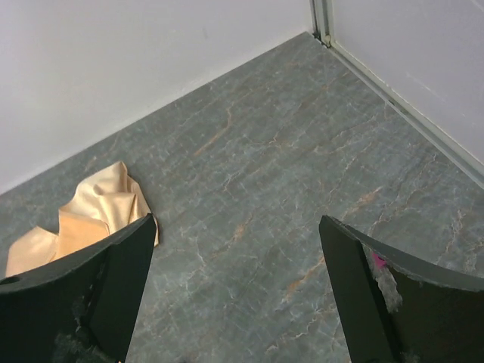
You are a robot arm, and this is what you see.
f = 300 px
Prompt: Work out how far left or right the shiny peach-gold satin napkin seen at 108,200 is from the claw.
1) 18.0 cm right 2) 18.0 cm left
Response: 2) 18.0 cm left

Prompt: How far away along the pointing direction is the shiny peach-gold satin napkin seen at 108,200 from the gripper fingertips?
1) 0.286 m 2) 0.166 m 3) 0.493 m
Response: 2) 0.166 m

